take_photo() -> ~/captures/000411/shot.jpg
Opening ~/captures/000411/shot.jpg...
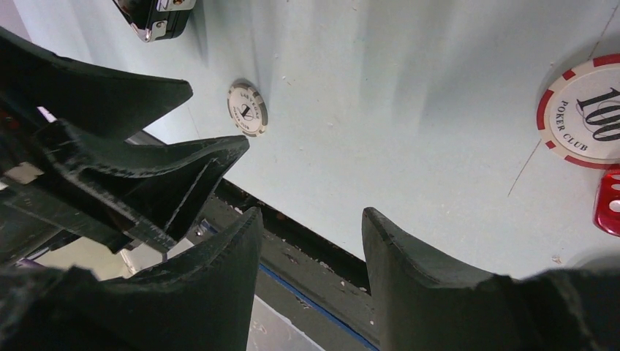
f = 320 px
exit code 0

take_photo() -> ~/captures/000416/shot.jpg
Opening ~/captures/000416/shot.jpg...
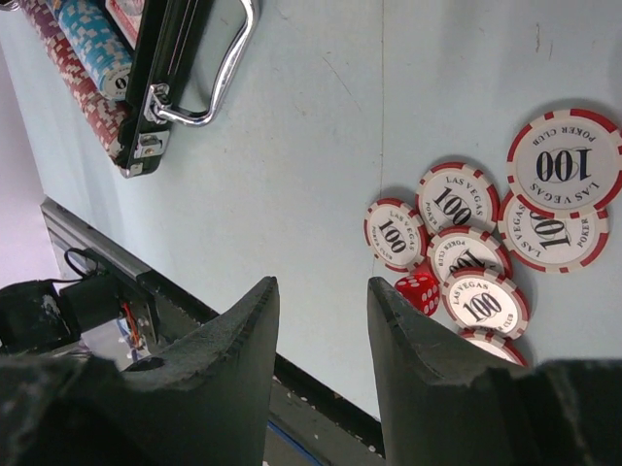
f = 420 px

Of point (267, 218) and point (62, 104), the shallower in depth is point (267, 218).
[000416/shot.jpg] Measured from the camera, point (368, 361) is 10.5 inches away.
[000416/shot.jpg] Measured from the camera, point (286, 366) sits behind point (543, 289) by 6.8 inches.
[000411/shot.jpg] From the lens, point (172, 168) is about 5.8 inches away.
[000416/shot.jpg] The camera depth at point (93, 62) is 11.9 inches.
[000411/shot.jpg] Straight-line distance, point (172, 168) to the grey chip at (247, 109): 3.7 inches.
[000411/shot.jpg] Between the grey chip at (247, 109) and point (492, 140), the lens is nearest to point (492, 140).
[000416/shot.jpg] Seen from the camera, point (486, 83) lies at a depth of 6.4 inches.
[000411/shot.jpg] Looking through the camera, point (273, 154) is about 9.3 inches away.
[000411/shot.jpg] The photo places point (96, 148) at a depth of 4.4 inches.
